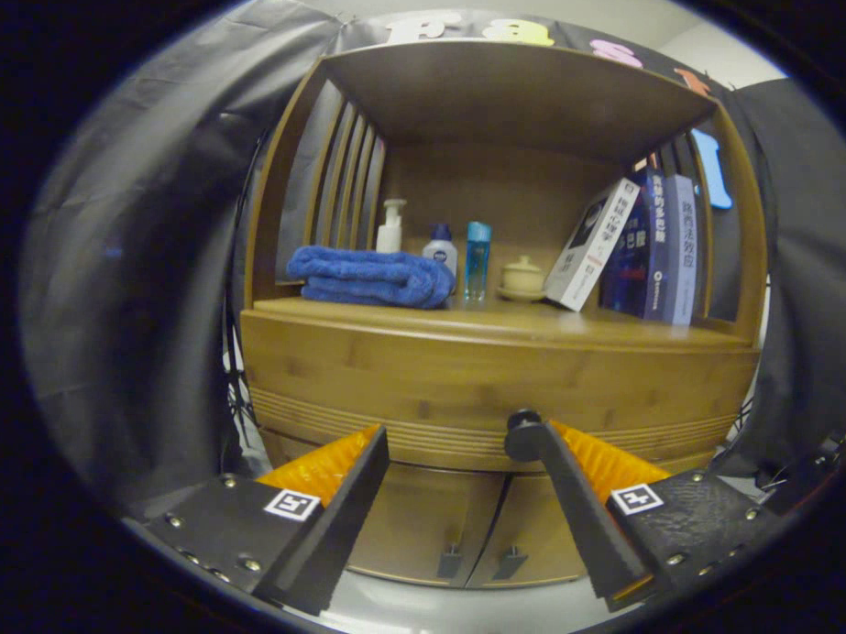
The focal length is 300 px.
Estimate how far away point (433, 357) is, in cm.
21.6
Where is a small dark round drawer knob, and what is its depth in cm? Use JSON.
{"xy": [522, 418], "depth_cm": 19.6}
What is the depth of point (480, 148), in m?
0.563
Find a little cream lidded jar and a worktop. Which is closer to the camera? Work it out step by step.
Little cream lidded jar: pixel (524, 275), depth ≈ 47.0 cm
Worktop: pixel (503, 324), depth ≈ 24.3 cm
Comparison: 24.3 < 47.0
Closer to the camera: worktop
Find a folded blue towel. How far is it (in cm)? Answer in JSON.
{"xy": [372, 278], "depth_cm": 28.0}
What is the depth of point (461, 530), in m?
0.242
